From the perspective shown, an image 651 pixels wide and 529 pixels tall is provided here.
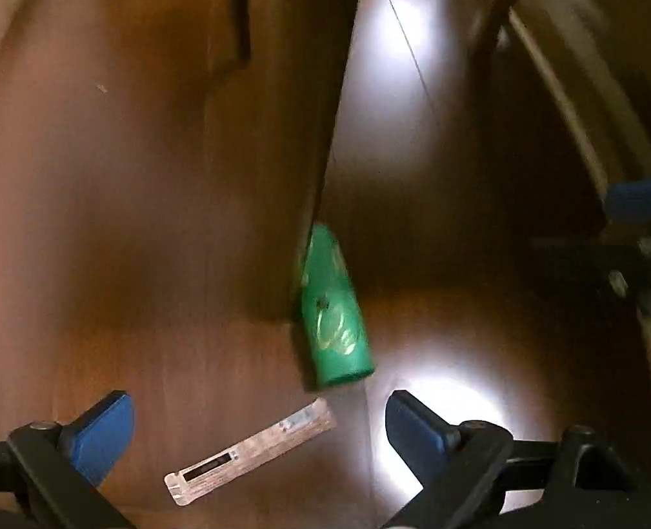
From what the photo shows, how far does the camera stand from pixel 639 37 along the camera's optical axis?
1.508 ft

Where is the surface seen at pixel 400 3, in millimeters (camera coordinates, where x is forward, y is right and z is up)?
(676, 129, 409)

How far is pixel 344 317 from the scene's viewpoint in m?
0.39

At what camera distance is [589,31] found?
658mm

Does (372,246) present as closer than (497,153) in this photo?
Yes

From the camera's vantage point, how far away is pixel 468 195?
1.692 feet

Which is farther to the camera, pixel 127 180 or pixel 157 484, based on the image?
pixel 127 180

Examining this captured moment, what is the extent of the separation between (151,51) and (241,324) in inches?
15.70

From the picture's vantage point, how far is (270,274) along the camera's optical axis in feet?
1.16

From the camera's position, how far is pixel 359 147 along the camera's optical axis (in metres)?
0.53

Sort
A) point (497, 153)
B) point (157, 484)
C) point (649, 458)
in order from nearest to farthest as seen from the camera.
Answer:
1. point (157, 484)
2. point (649, 458)
3. point (497, 153)

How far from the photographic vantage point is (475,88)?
60.2 cm

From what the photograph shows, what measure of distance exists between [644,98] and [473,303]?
16.63 inches

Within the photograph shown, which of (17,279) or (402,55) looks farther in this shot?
(402,55)

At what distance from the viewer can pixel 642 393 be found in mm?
439

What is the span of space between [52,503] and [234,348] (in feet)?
1.16

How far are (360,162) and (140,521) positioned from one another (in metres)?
0.41

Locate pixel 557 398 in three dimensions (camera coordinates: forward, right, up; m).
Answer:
(0.425, 0.233, -0.128)

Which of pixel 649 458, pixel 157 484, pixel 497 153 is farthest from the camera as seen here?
pixel 497 153

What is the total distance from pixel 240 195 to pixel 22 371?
0.28 meters

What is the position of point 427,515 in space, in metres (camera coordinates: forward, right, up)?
(0.065, 0.017, -0.038)

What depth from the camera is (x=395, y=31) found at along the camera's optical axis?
2.087 feet

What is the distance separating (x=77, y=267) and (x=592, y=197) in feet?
1.98
